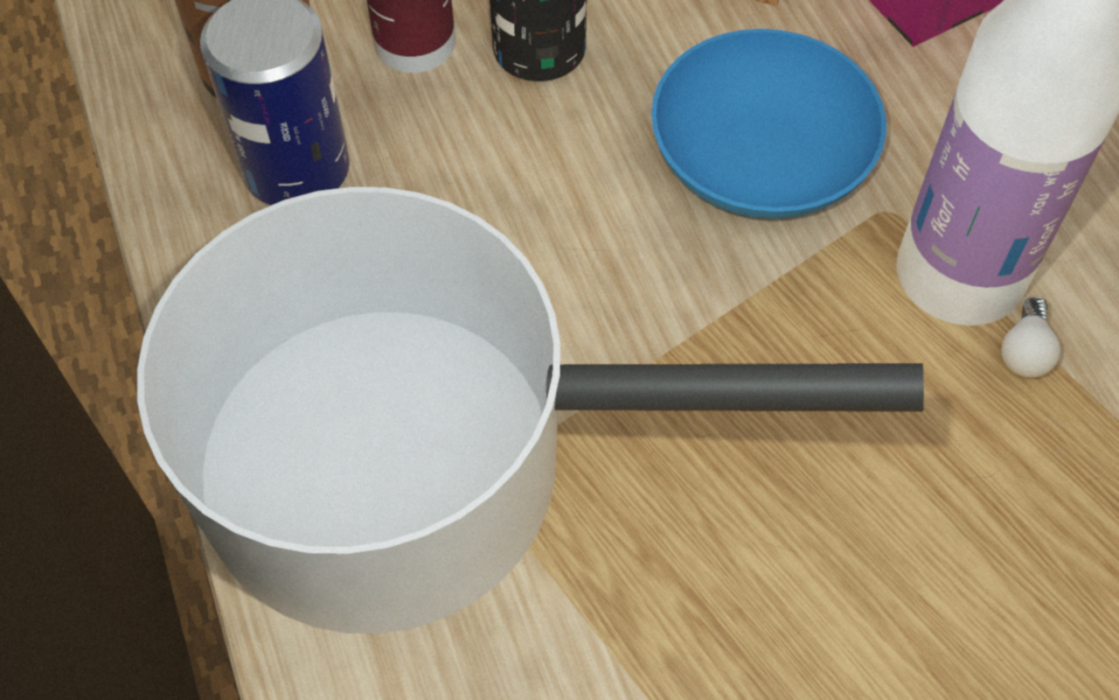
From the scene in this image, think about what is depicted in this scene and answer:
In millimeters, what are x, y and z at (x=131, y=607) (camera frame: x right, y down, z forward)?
(-403, 243, 1321)

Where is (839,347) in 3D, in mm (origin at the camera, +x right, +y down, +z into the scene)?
(160, -1, 799)

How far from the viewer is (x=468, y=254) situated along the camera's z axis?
2.407 ft

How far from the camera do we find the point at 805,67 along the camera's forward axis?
877 mm

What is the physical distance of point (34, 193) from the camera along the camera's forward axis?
1.915 meters

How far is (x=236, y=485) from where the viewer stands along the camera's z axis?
753 millimetres

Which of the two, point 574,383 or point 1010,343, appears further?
point 1010,343

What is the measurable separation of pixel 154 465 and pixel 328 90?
1026mm

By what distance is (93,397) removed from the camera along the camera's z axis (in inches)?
69.06

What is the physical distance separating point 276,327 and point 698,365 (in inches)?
10.23

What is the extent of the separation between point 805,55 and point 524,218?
0.673 feet

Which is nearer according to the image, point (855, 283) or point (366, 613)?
point (366, 613)

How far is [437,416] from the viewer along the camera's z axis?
0.774 m

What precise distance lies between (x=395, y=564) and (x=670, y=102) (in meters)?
0.364

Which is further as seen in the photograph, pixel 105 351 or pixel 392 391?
pixel 105 351

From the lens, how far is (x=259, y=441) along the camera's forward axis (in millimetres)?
766

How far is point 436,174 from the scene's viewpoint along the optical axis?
0.863 metres
